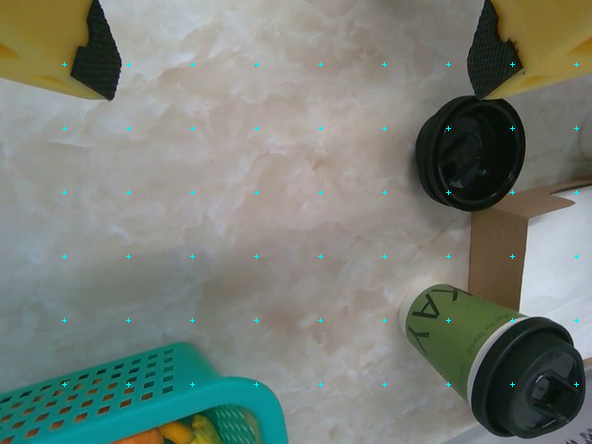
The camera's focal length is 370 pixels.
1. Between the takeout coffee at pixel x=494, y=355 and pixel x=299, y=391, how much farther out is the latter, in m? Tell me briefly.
Pixel x=299, y=391 sits 0.085 metres further back.
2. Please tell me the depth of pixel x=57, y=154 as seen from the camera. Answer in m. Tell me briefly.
Depth: 0.214 metres.
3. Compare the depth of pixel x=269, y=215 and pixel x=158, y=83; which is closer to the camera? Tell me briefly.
It's pixel x=158, y=83.
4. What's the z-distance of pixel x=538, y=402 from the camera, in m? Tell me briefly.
That's 0.243 metres.
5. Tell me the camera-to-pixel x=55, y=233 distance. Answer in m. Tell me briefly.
Somewhere near 0.223 metres.
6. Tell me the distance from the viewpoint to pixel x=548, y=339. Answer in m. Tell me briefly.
It's roughly 0.237 metres from the lens.
